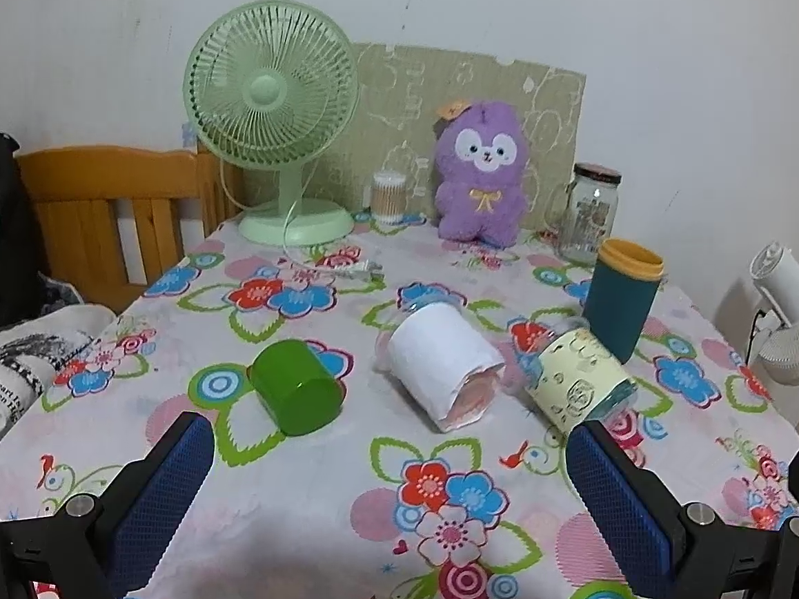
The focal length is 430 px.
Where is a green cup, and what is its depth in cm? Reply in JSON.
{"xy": [300, 393], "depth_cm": 26.2}
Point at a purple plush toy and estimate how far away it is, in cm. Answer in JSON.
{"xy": [480, 150], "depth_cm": 58.1}
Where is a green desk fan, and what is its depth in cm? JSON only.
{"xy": [270, 82], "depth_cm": 42.7}
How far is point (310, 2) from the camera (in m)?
0.558
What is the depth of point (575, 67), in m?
0.574
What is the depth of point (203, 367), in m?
0.333
